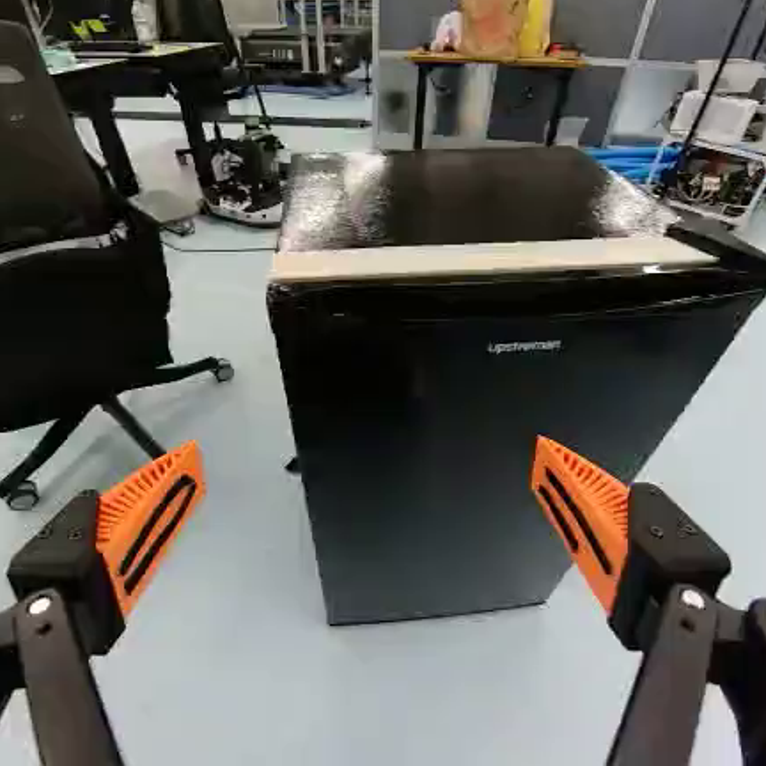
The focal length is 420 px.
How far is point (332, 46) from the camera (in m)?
5.003
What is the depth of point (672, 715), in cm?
8.1
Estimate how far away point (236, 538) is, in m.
1.013
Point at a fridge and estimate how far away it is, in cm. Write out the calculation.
Pixel: (493, 369)
Edges: (287, 392), (710, 371)
Apparent span = √((710 - 287)² + (392 - 371)²) = 424 px
Real span ≈ 44.5 cm
Distance from the camera = focal length × real span / apparent span = 420 × 44.5 / 424 = 44.1 cm
